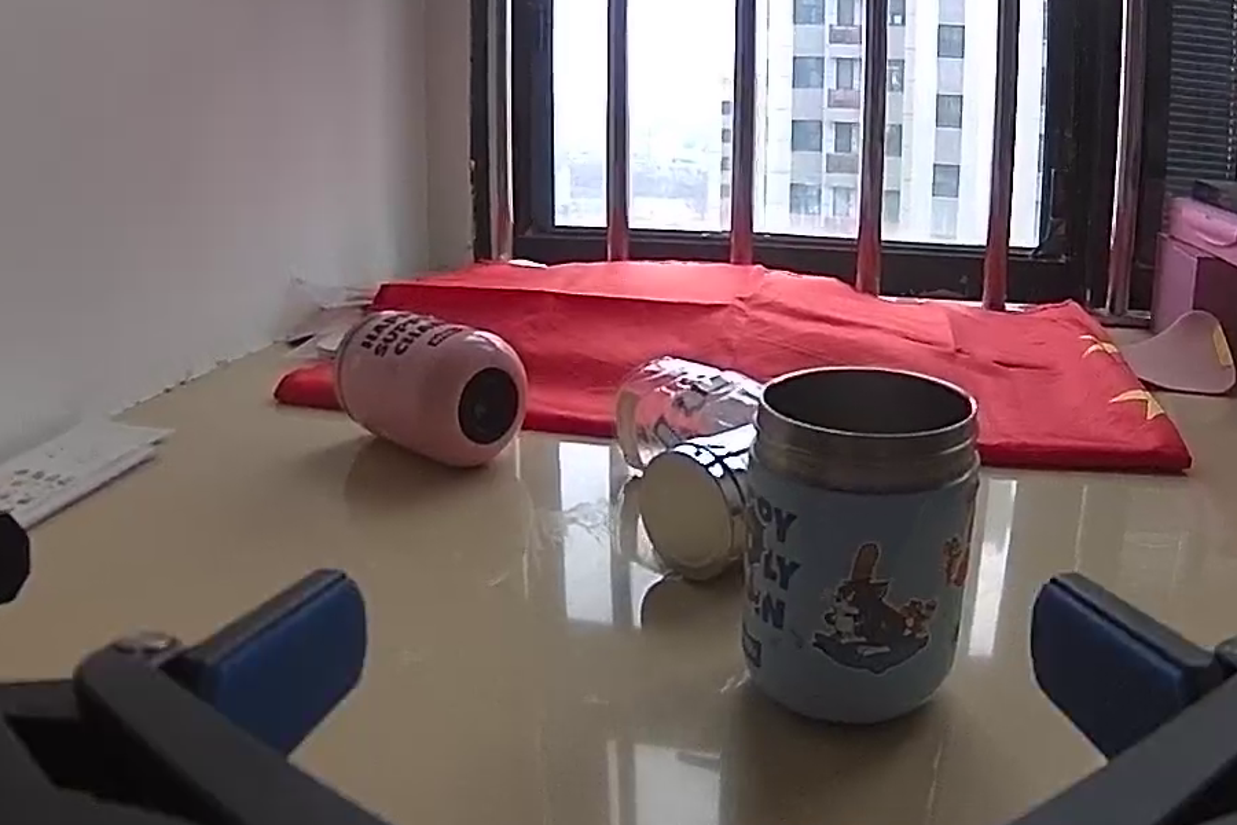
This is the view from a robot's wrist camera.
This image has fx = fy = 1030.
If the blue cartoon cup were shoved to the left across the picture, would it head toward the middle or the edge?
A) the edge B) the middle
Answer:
B
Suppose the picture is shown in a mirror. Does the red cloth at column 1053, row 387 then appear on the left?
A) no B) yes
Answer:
B
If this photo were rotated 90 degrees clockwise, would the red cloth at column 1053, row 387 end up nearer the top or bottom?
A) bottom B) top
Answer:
A
